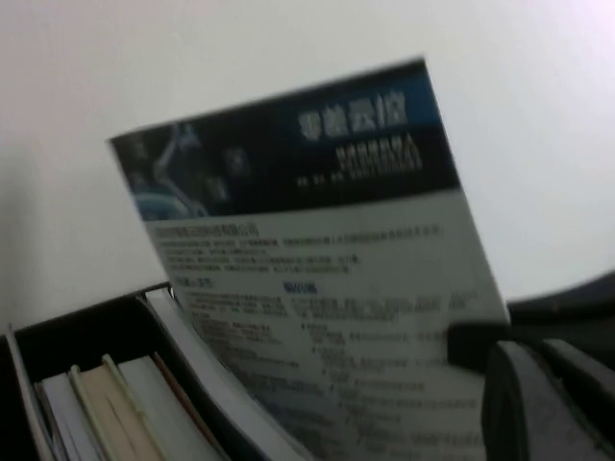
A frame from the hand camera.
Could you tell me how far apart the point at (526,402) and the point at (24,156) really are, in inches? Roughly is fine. 13 inches.
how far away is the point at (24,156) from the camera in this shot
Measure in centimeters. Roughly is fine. 34 centimeters.
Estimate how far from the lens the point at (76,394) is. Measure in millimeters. 324 millimeters.
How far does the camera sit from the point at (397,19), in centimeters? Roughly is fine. 45 centimeters.
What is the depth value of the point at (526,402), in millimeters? 89 millimeters.
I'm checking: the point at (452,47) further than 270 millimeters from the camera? Yes.
